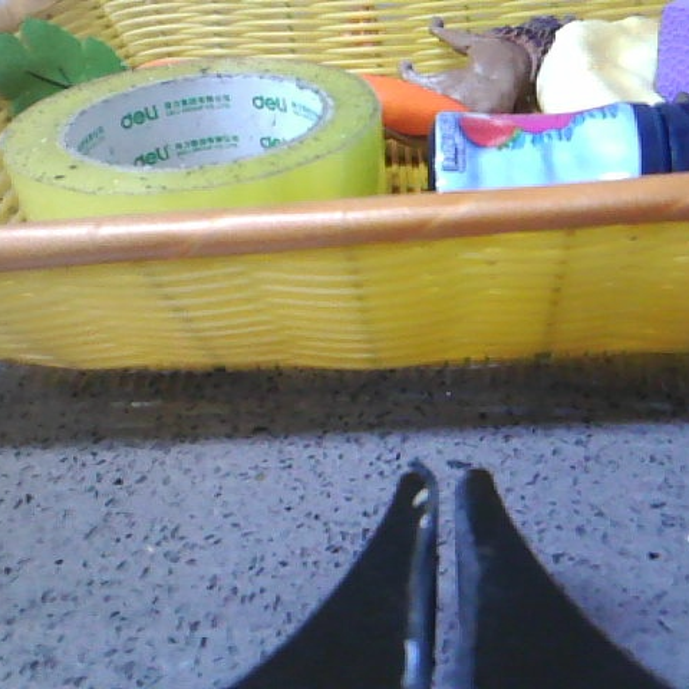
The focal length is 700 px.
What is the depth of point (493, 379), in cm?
20.5
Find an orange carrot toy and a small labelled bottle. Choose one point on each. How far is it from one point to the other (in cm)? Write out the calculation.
Orange carrot toy: at (411, 101), depth ≈ 29.6 cm
Small labelled bottle: at (561, 144), depth ≈ 21.4 cm
Offset across the image ≈ 6.3 cm
Depth offset = 29.6 - 21.4 = 8.2 cm
Total distance = √(offset across the image² + depth offset²) = √(6.3² + 8.2²) = 10.3 cm
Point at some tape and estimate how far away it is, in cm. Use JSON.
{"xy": [190, 137], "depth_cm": 26.0}
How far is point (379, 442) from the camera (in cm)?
18.8
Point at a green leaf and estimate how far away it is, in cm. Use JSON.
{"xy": [38, 61], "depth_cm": 28.6}
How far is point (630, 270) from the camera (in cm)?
15.5
